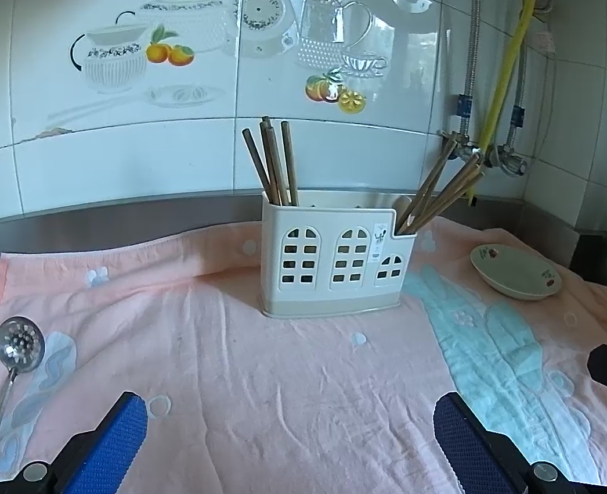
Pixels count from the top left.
Q1. Find the depth of the white utensil holder seen at [336, 262]. I need it in m. Answer in JSON.
A1. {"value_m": 0.416}

Q2. Is the pink towel seen at [286, 414] out past 0.2 m from the camera? Answer in JSON.
A2. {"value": true}

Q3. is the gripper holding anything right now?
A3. no, it's empty

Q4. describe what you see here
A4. a white holder with chopsticks in it stands on a pink cloth with a light blue patch, with a small plate to the right and a metal slotted spoon at the left edge. behind it is a white tiled wall decorated with fruit and dishware pictures, plus some pipes and a yellow hose. two blue and black gripper fingers show at the bottom.

Q5. Estimate how far the white utensil holder seen at [336, 262] lies from the metal slotted spoon seen at [16, 346] in the physical scene. I need it in m. Answer in JSON.
A5. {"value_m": 0.383}

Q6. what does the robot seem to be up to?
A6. it may be tidying kitchen utensils, perhaps putting the slotted spoon in the holder, though it's hard to be sure from one photo.

Q7. Need the camera-distance difference: the small white dish seen at [516, 271] minus the metal slotted spoon seen at [16, 346]. I need it in m. Answer in JSON.
A7. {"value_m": 0.309}

